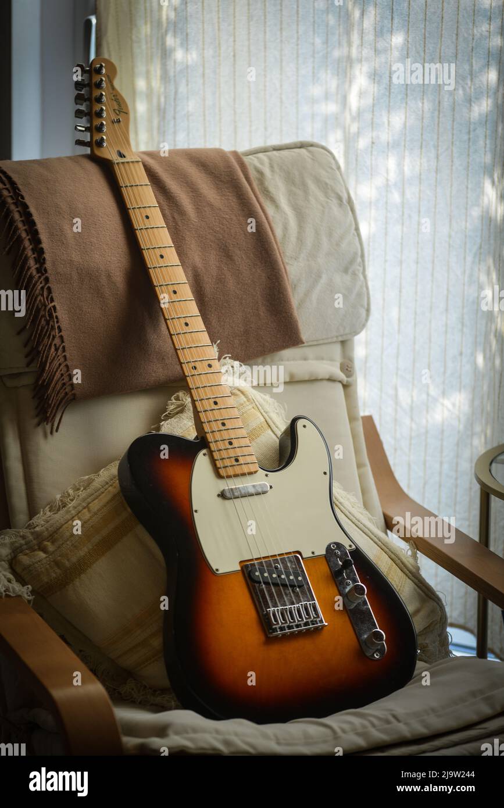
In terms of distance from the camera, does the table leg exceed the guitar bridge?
Yes

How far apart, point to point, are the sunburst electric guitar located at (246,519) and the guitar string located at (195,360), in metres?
0.24 m

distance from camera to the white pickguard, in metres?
1.40 m

